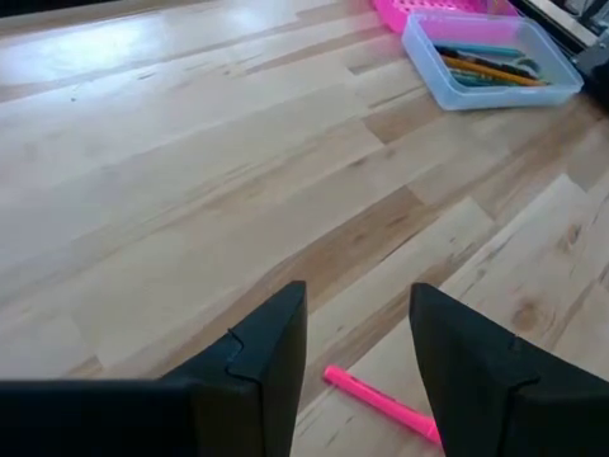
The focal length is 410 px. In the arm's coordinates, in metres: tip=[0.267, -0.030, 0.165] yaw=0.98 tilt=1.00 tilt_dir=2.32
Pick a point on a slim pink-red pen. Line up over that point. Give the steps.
Slim pink-red pen: at (381, 405)
Spot straight below the gripper: (249, 421)
Offset right in the picture ≈ 0.082 m
Offset up in the picture ≈ 0.013 m
Picture right, in the arm's axes = (cos(yaw), sin(yaw)) = (cos(0.98), sin(0.98)) = (0.557, 0.830)
Picture up, in the arm's axes = (-sin(yaw), cos(yaw)) = (-0.830, 0.557)
Move = offset right × picture right + offset up × picture up = 0.082 × (0.557, 0.830) + 0.013 × (-0.830, 0.557) = (0.035, 0.075) m
Target = tip + move = (0.267, -0.030) + (0.035, 0.075) = (0.302, 0.045) m
Length of the move = √(0.035² + 0.075²) = 0.083 m
Lined up already (within 0.02 m)? 0.083 ≥ 0.02, so no
